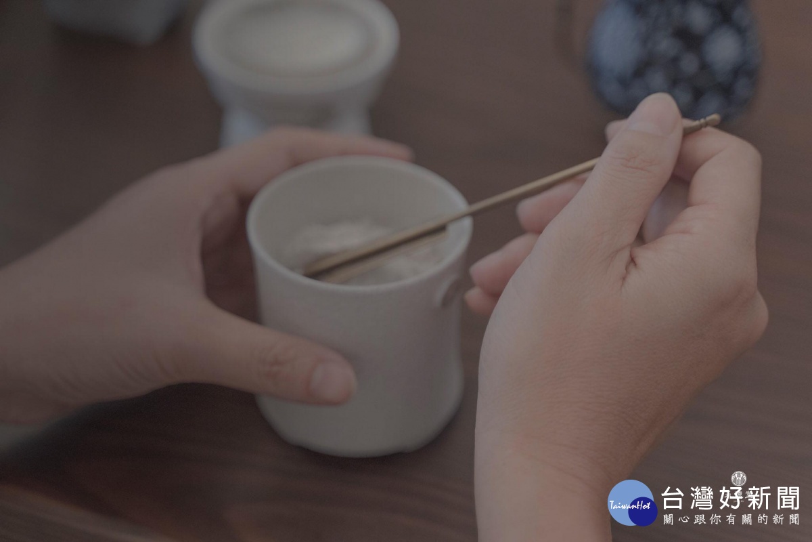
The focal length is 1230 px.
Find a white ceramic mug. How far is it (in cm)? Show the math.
Position in the image: (366, 317)
Edges: (342, 158), (388, 451)
Span in pixels = √((388 − 342)² + (451 − 158)²) = 297 px
True span ≈ 9.7 cm
Distance = focal length × true span / span in pixels = 1230 × 9.7 / 297 = 40.2 cm
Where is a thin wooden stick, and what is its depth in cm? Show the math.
Position in the image: (468, 211)
Edges: (303, 273), (718, 117)
Span in pixels = √((718 − 303)² + (273 − 117)²) = 443 px
True span ≈ 14.5 cm
Distance = focal length × true span / span in pixels = 1230 × 14.5 / 443 = 40.3 cm
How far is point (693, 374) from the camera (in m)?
0.36
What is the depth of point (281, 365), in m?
0.38
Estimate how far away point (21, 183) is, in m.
0.51
